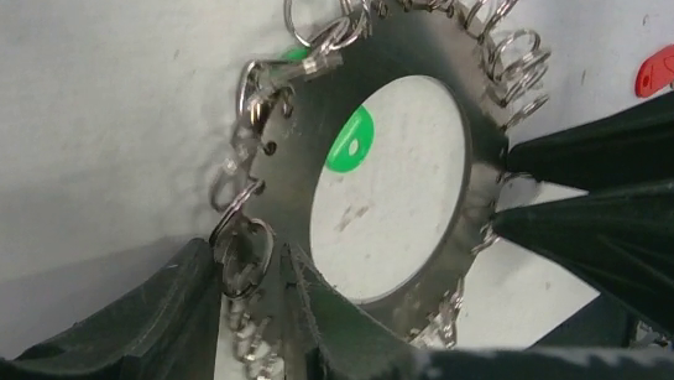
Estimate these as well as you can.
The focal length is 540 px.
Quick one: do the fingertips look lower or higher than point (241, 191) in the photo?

lower

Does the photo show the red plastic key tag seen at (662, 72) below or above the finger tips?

above

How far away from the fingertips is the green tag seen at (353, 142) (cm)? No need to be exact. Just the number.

5

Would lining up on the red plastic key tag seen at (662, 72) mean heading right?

yep

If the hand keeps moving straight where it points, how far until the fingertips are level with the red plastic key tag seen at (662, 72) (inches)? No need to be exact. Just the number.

7

